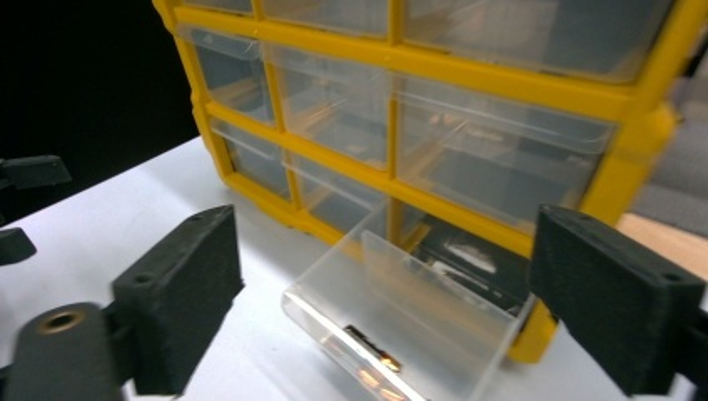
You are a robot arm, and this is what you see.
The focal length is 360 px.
Could you figure out which of the point at <20, 132> and the drawer near <401, 318> is farther away?

the point at <20, 132>

Estimate the distance from the camera to the point at <675, 253>. Use mm.

375 mm

Distance of the point at <451, 356> from the lens, in mm?

285 mm

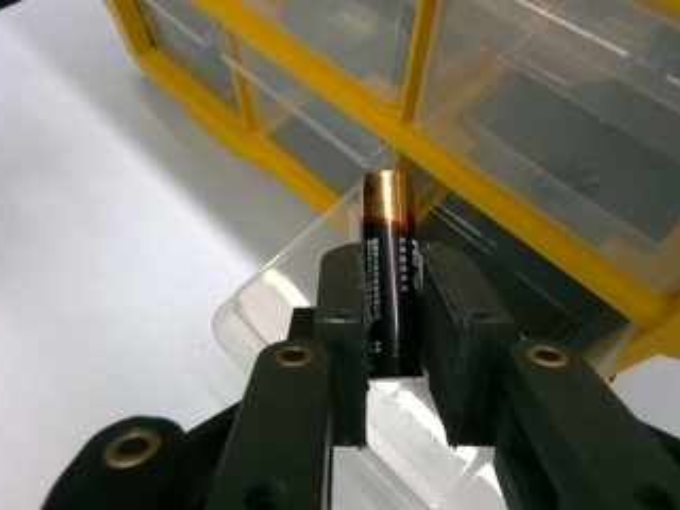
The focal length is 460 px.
Could you figure out which of the point at <508, 387> and the point at <66, 113> is farther away?

the point at <66, 113>

Estimate the distance from the camera to the point at <547, 330>. Use mm.

248 mm

Distance of the point at <143, 409> from the lens, in mm?

253 mm

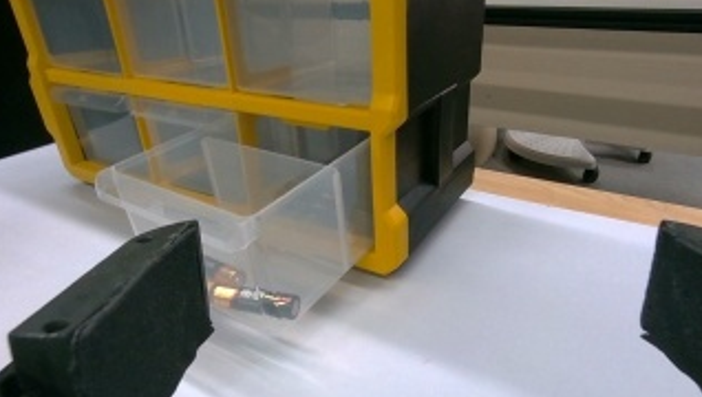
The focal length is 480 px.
Could you figure out which of the point at <394, 309> and the point at <400, 3> is farther away?

the point at <394, 309>

Estimate the distance from the camera to the point at <374, 140>. Use mm.

288 mm

Distance of the point at <292, 45> from the lens, in mm?

305 mm

